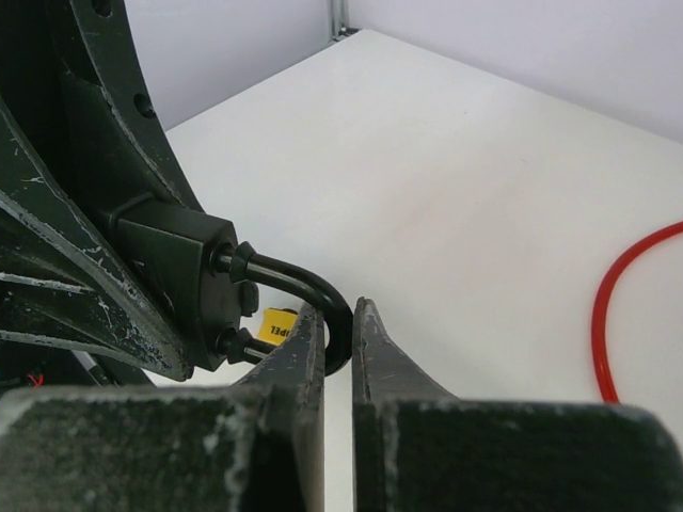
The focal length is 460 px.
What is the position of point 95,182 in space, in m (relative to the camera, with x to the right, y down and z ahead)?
(-0.085, -0.025, 0.157)

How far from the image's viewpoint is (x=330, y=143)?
0.664 metres

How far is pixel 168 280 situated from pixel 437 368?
1.127ft

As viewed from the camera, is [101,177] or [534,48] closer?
[101,177]

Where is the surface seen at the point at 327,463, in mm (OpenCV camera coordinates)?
(-12, 172, 380)

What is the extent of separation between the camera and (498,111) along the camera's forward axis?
701mm

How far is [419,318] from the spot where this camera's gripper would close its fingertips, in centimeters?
33.2

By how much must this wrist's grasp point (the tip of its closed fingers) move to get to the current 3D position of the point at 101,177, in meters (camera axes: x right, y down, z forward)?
(-0.081, -0.045, 0.007)

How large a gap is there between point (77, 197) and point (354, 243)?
1.301ft

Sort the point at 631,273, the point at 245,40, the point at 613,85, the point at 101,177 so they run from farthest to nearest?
1. the point at 245,40
2. the point at 613,85
3. the point at 631,273
4. the point at 101,177

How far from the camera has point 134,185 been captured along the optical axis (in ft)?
0.505

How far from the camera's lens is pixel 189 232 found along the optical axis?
13.1cm

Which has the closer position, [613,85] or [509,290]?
[509,290]

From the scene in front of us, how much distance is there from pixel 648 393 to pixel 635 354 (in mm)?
38

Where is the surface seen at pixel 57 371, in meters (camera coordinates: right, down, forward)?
(-0.269, 0.109, 0.429)

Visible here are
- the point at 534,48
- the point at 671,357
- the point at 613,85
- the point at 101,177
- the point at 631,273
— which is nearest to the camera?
the point at 101,177

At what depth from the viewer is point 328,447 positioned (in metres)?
0.388

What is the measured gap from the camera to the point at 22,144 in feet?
0.396

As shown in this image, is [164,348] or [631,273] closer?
[164,348]

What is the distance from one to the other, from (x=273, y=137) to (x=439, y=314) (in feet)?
1.221

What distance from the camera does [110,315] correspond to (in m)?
0.133

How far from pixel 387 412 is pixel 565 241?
550 mm

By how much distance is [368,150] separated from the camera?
0.651 metres

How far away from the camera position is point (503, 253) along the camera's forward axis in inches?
20.44

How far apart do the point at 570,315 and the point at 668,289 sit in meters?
0.115

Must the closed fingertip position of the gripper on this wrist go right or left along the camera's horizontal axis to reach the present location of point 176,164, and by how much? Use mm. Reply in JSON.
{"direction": "left", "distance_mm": 56}

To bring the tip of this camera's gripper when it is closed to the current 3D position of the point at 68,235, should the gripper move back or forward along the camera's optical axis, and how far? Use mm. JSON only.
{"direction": "back", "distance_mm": 27}
